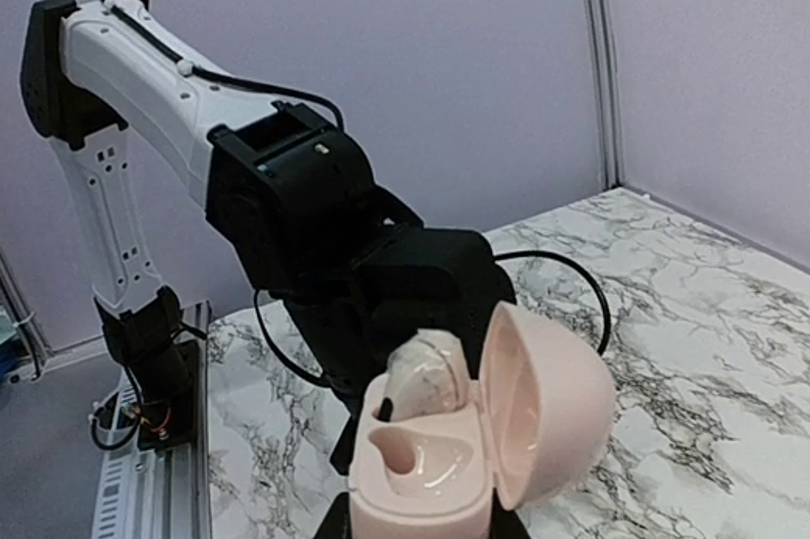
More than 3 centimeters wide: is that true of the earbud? nope
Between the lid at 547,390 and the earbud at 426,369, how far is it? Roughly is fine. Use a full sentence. The distance separating the earbud at 426,369 and the lid at 547,390 is roughly 3 centimeters.
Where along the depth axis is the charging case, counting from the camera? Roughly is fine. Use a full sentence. The distance between the lens and the charging case is 8 centimeters.
